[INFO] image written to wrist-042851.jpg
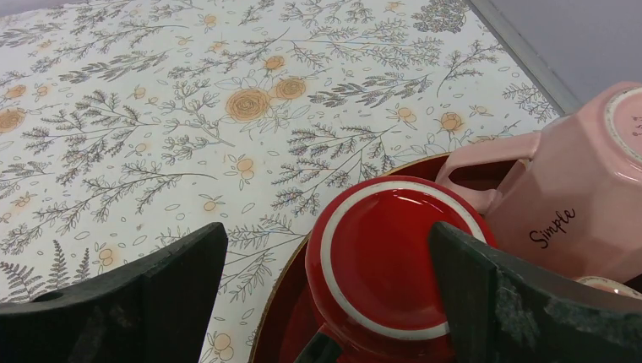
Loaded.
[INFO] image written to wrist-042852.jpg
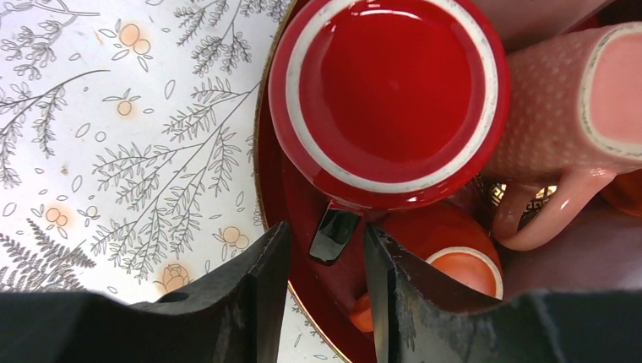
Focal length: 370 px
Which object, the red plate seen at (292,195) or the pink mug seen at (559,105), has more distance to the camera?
The red plate.
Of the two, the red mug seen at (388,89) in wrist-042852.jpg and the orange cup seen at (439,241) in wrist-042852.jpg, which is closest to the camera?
The red mug sits closer.
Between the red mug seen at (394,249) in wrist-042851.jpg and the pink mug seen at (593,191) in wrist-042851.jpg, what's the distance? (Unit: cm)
Somewhere around 8.4 centimeters.
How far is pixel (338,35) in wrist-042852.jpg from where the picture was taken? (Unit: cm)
About 11.8 centimeters.
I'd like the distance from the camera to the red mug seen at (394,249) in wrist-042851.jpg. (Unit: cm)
It's about 15.8 centimeters away.
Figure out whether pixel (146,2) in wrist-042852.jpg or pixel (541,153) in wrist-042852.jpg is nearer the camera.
That would be pixel (541,153) in wrist-042852.jpg.
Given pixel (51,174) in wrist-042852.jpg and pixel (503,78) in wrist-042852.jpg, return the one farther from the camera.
Pixel (51,174) in wrist-042852.jpg sits farther back.
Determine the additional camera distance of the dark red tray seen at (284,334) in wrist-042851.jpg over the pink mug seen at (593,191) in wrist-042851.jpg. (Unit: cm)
Roughly 6.9 centimeters farther from the camera.
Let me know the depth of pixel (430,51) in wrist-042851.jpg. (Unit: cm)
Somewhere near 34.4 centimeters.
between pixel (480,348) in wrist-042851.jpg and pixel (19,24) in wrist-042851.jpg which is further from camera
Pixel (19,24) in wrist-042851.jpg is the farther one.
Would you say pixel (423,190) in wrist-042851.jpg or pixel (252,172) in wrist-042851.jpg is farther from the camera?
It would be pixel (252,172) in wrist-042851.jpg.
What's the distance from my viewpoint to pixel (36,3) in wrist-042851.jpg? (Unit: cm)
It's about 43.3 centimeters away.
